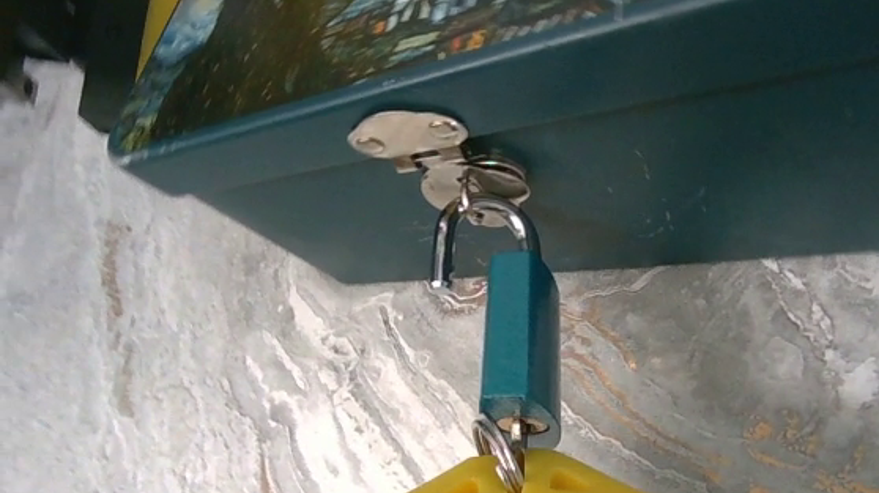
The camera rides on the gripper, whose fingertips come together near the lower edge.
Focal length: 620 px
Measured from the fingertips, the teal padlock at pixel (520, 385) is two centimetres away.
